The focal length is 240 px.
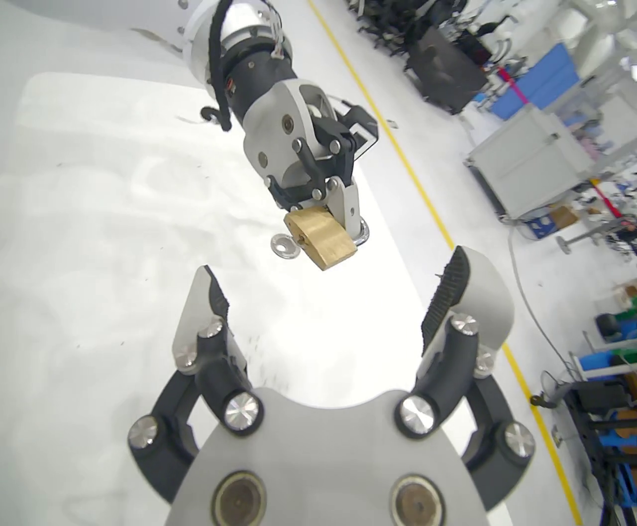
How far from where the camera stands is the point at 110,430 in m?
0.208

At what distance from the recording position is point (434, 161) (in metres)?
2.613

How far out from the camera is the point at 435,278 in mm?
1676

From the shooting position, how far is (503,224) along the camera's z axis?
2677 millimetres

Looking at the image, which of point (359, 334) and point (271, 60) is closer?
point (271, 60)

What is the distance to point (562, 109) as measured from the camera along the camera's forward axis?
2220 mm

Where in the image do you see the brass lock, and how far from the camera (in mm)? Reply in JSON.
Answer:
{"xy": [323, 241], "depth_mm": 158}

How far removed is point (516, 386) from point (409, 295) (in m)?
1.791

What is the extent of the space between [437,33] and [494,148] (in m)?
2.082

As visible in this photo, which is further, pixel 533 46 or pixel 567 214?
pixel 533 46

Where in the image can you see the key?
(284,245)

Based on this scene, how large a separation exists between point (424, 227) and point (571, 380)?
1.885m

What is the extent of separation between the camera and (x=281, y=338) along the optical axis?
31.9 centimetres

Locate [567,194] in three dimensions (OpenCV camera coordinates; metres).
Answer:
(2.521, -0.588, 2.281)

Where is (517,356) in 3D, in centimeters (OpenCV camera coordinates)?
(145.4, 77.8, 168.4)

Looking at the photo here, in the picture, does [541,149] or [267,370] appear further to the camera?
[541,149]

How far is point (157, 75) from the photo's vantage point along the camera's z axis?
4.467 ft

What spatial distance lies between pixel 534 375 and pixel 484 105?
6.512 meters

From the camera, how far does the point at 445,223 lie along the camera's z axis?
2081 mm
